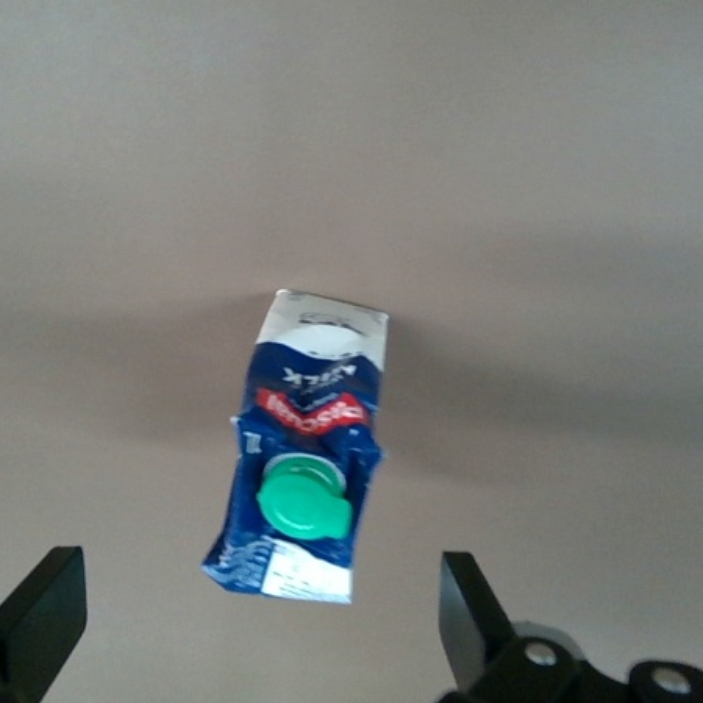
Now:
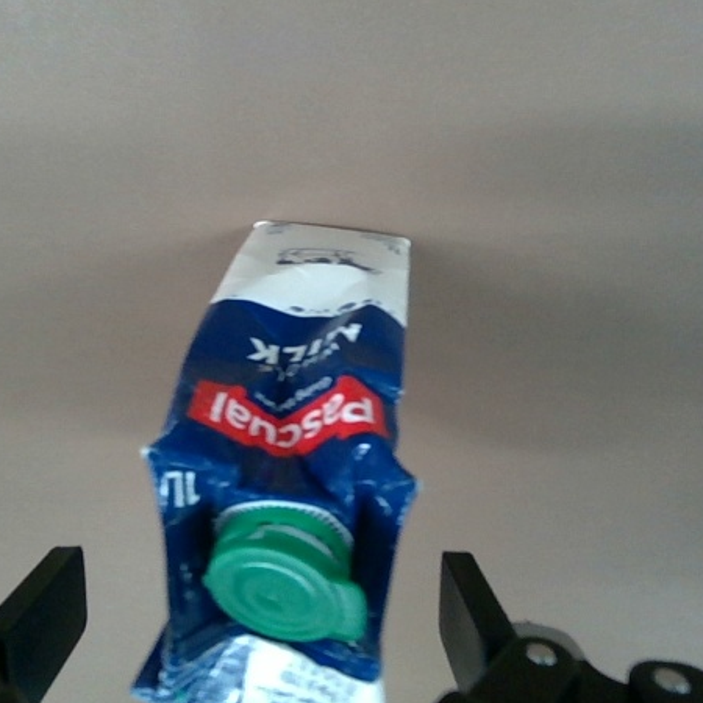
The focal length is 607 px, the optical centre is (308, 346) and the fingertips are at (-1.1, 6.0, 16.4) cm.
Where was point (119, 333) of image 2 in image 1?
[160, 358]
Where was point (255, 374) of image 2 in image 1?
[288, 388]
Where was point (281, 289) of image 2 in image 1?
[303, 339]
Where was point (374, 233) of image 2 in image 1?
[363, 308]
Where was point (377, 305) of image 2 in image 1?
[365, 356]
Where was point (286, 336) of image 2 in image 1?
[306, 369]
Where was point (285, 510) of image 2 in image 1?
[310, 459]
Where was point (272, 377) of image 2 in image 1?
[298, 392]
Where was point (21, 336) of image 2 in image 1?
[83, 354]
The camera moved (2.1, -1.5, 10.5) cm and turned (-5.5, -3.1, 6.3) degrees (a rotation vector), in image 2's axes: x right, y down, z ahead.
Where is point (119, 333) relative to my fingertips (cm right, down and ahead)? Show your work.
Same point in image 1: (160, 358)
Lens distortion: small
With the camera's turn undone = (160, 358) rotated by (5.5, 3.1, -6.3) degrees = (193, 314)
Parallax in x = 193 − 119 = 74 px
Pixels from centre = 193 − 308 = -115 px
Depth = (focal length × move right − pixels from centre × move ahead) ÷ parallax = (607 × 2.1 − (-115) × 10.5) ÷ 74 = (1274.7 − (-1207.5)) ÷ 74 = 2482.2 ÷ 74 = 33.5 cm
Right of the camera = (x − centre x) × depth ÷ focal length = (119 − 308) × 33.5 ÷ 607 = -10.4 cm
Down from the camera = (y − centre y) × depth ÷ focal length = (333 − 346) × 33.5 ÷ 607 = -0.7 cm
Offset = (right, down, depth) − fingertips = (-10.4, -0.7, 33.5) − (-1.1, 6.0, 16.4) = (-9.3, -6.7, 17.1) cm
Between the fingers? no
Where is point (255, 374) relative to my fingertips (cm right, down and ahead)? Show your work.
Same point in image 1: (288, 388)
Lens distortion: small
With the camera's turn undone = (288, 388) rotated by (5.5, 3.1, -6.3) degrees = (322, 330)
Parallax in x = 322 − 255 = 67 px
Pixels from centre = 322 − 308 = 14 px
Depth = (focal length × move right − pixels from centre × move ahead) ÷ parallax = (607 × 2.1 − 14 × 10.5) ÷ 67 = (1274.7 − 147) ÷ 67 = 1127.7 ÷ 67 = 16.8 cm
Right of the camera = (x − centre x) × depth ÷ focal length = (255 − 308) × 16.8 ÷ 607 = -1.5 cm
Down from the camera = (y − centre y) × depth ÷ focal length = (374 − 346) × 16.8 ÷ 607 = 0.8 cm
Offset = (right, down, depth) − fingertips = (-1.5, 0.8, 16.8) − (-1.1, 6.0, 16.4) = (-0.4, -5.2, 0.4) cm
Between the fingers? no
